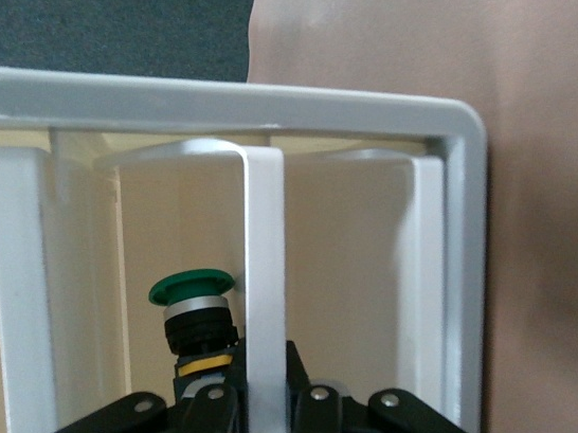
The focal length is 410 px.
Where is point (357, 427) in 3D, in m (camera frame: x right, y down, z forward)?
(0.018, 0.057, 0.109)

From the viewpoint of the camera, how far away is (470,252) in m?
0.153

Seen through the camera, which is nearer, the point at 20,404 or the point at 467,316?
the point at 20,404

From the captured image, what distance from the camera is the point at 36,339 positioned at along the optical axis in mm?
109

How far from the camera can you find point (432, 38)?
0.188m

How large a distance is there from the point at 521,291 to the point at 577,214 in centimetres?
3.4

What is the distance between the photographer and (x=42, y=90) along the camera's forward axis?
0.102 meters

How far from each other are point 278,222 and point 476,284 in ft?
0.271

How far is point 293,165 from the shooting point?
23.3 cm

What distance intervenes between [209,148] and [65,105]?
0.125ft

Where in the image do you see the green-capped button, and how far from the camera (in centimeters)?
(194, 313), 18.5 centimeters

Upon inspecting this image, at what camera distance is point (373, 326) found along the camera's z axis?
0.695 feet

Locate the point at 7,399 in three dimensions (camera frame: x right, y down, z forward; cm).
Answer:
(-7.3, 4.8, 10.7)

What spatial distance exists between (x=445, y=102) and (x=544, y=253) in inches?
2.43

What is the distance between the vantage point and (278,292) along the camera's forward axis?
131mm

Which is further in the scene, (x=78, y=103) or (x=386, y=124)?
(x=386, y=124)

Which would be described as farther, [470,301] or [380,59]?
[380,59]

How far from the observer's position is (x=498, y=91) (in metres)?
0.153
